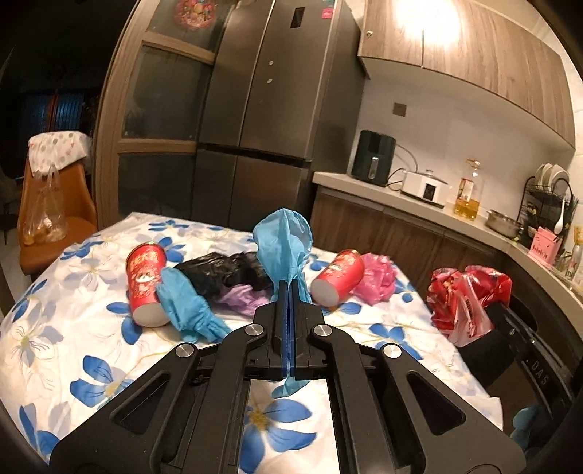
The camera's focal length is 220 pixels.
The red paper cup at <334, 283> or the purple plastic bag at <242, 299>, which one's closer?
The purple plastic bag.
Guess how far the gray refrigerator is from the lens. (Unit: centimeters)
85.2 cm.
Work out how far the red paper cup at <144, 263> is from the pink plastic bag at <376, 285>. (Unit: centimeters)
35.8 cm.
